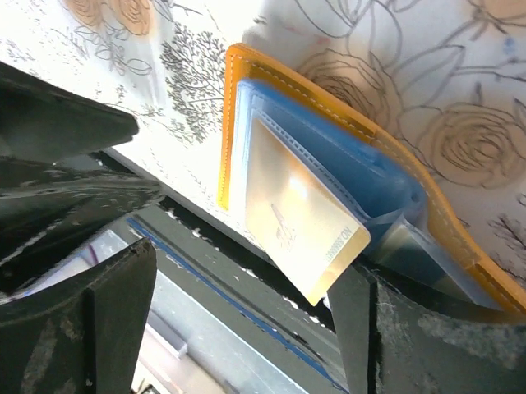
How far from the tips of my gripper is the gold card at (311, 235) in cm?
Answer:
3.9 cm
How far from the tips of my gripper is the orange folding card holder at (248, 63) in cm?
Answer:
7.1 cm
